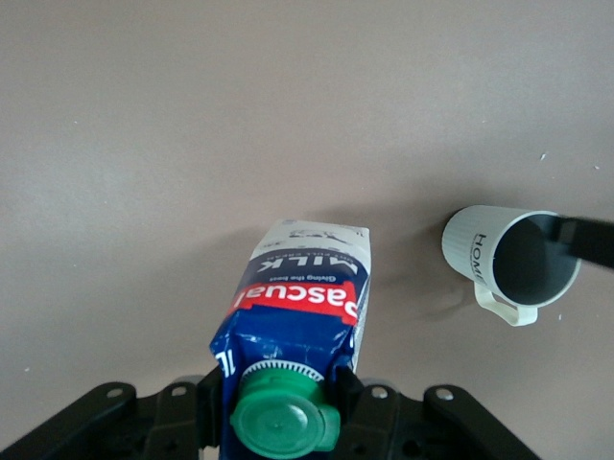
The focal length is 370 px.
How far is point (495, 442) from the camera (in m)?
0.087
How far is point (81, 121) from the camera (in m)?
0.346
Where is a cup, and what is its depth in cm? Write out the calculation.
Pixel: (538, 277)
Edges: (478, 205), (550, 303)
Span in pixels = sqrt((550 - 478)^2 + (303 - 205)^2) = 122 px
Actual span: about 10.9 cm
Depth = focal length * actual span / span in pixels = 370 * 10.9 / 122 = 33.1 cm
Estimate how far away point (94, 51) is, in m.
0.338
